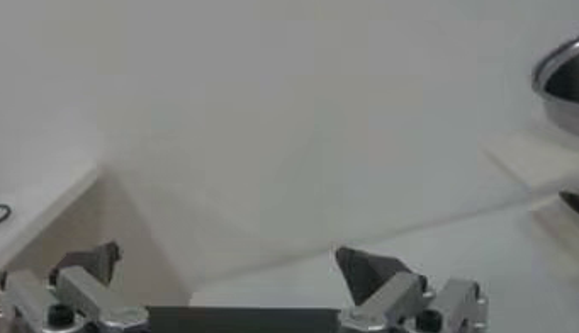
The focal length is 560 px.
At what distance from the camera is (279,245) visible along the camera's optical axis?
2.483 ft

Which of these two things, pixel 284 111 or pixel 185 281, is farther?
pixel 185 281

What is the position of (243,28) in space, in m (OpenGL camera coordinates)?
(-0.057, 0.170, -0.677)

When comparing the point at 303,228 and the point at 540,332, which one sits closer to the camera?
the point at 540,332

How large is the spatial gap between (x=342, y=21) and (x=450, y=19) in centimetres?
12.2

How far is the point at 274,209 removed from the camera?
0.743 meters

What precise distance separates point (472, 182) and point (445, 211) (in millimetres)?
48

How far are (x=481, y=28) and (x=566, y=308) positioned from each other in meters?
0.311

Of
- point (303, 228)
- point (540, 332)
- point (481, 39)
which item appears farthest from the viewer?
point (303, 228)

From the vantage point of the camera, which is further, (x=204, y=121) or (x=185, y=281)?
(x=185, y=281)

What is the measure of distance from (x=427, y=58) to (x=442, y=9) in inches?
2.29

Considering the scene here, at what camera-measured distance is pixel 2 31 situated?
69.4cm

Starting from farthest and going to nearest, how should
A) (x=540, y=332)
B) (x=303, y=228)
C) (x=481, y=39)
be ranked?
(x=303, y=228) → (x=481, y=39) → (x=540, y=332)

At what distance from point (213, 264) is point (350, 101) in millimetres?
289

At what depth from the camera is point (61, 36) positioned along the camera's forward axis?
0.692 m

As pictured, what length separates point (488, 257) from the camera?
62.9 cm

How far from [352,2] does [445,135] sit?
0.637 feet

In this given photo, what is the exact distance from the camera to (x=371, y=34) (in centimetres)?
67.1

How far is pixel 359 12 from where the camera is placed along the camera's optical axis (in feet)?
2.180

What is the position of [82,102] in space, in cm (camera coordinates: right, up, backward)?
(-27.8, 8.5, -71.6)

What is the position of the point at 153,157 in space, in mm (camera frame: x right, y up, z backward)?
(-182, 12, -732)

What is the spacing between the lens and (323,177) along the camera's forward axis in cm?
72.6

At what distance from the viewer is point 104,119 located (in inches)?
28.40
